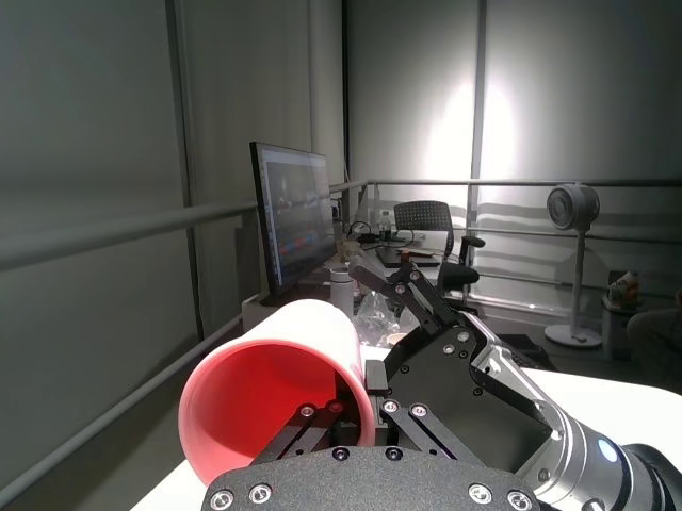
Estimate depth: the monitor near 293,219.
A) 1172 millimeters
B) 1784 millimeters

A) 1172 millimeters

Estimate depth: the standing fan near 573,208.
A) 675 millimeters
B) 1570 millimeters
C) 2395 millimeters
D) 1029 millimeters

C) 2395 millimeters

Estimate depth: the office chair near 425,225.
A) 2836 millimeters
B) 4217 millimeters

A) 2836 millimeters

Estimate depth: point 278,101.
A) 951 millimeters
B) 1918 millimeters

B) 1918 millimeters

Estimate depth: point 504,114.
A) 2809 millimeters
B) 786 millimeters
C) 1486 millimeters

A) 2809 millimeters

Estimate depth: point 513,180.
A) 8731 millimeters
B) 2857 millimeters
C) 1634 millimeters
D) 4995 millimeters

B) 2857 millimeters

